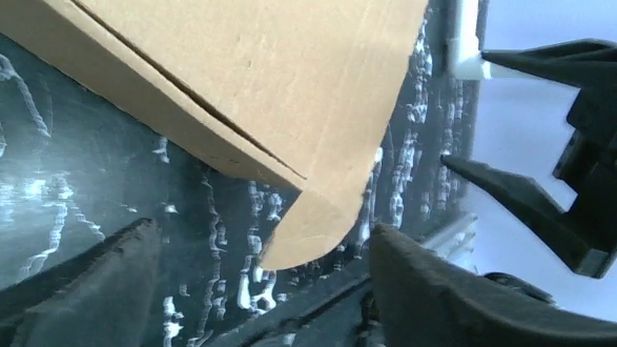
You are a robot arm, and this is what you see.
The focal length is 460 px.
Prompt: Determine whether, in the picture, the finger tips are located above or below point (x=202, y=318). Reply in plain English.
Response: The finger tips appear above point (x=202, y=318) in the picture.

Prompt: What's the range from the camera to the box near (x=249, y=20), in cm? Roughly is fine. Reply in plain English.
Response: The distance between the lens and the box is 19 centimeters.

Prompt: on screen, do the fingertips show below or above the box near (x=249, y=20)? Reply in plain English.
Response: In the picture, the fingertips are below the box near (x=249, y=20).

